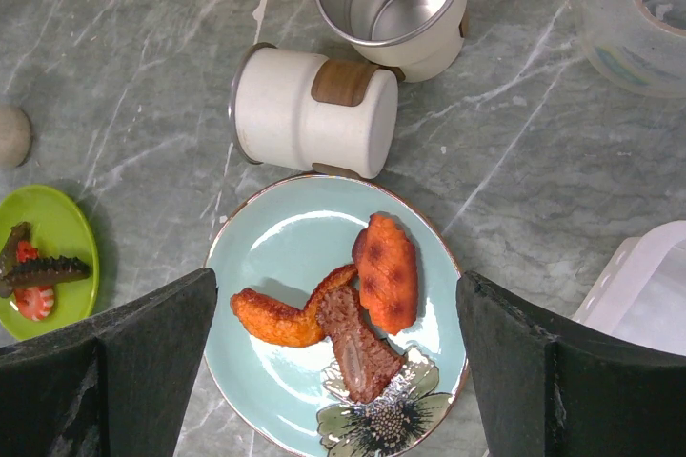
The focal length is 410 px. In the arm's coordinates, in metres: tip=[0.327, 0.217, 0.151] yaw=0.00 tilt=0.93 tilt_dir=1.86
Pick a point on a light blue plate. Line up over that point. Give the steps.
Light blue plate: pixel (286, 237)
Spot straight below the gripper: (408, 258)
Error right in the image ≈ -0.093 m
Error up in the image ≈ 0.012 m
Image right, in the arm's axes = (cos(yaw), sin(yaw)) = (cos(0.00), sin(0.00)) = (1.000, 0.000)
Image up, in the arm's axes = (-sin(yaw), cos(yaw)) = (0.000, 1.000)
Move = error right × image right + error up × image up = -0.093 × (1.000, 0.000) + 0.012 × (0.000, 1.000) = (-0.093, 0.012) m
New position = tip + move = (0.327, 0.217) + (-0.093, 0.012) = (0.234, 0.229) m
Distance to move = √((-0.093)² + 0.012²) = 0.094 m
Lined up before the move (within 0.02 m)? 0.094 ≥ 0.02, so no
